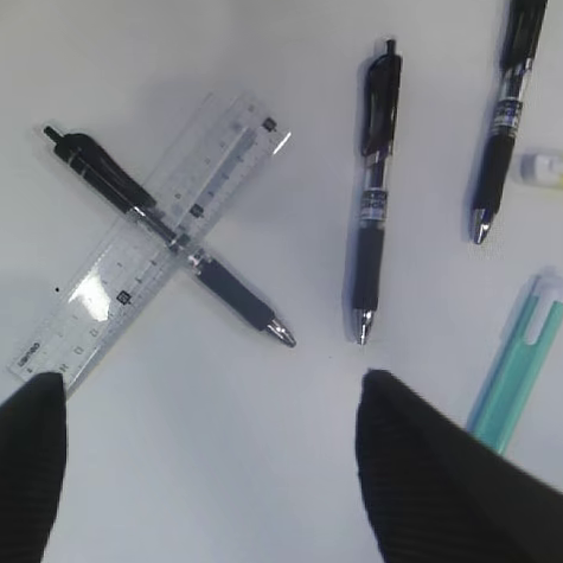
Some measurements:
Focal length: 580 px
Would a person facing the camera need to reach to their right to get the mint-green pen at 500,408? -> no
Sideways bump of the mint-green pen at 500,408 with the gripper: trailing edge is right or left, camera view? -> left
